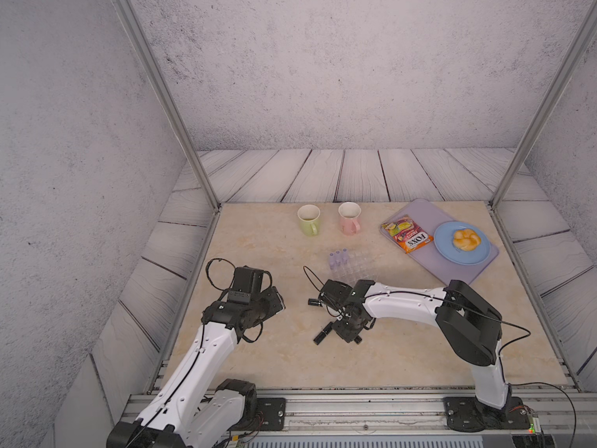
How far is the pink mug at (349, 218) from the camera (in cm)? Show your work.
True span ≈ 12.8 cm
Edge pixels: (349, 201), (349, 236)
Span in the image = 236 - 201 = 35 px
Focal length ≈ 300 px
Distance from the camera = focal length * true span / span in the image = 300 * 12.8 / 35 = 109.7 cm
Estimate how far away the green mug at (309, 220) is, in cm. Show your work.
True span ≈ 12.5 cm
Edge pixels: (309, 203), (309, 236)
Span in the image = 236 - 203 = 33 px
Distance from the camera = focal length * true span / span in the image = 300 * 12.5 / 33 = 113.6 cm
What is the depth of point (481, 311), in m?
0.52
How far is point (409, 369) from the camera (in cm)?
82.2
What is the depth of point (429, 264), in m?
1.04
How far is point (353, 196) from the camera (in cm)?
124.8
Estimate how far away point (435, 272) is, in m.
1.02
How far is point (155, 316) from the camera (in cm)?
87.7
